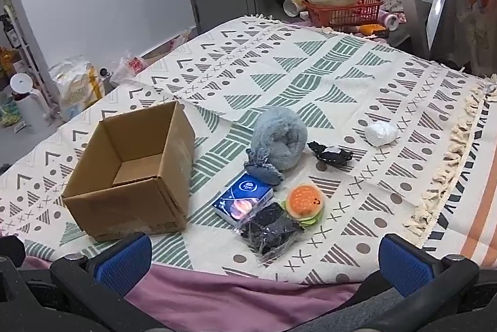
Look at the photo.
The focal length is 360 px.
Input: Looking at the picture, what's the actual width of the fluffy grey-blue plush at (281, 133)? Use a full sentence.
Output: A gripper closing on the fluffy grey-blue plush at (281, 133) needs an opening of about 78 mm.
Input: Measure how far the cardboard box at (120, 189) and the fluffy grey-blue plush at (281, 133) are from each other. Use a full sentence.
Output: Between the cardboard box at (120, 189) and the fluffy grey-blue plush at (281, 133), the distance is 223 mm.
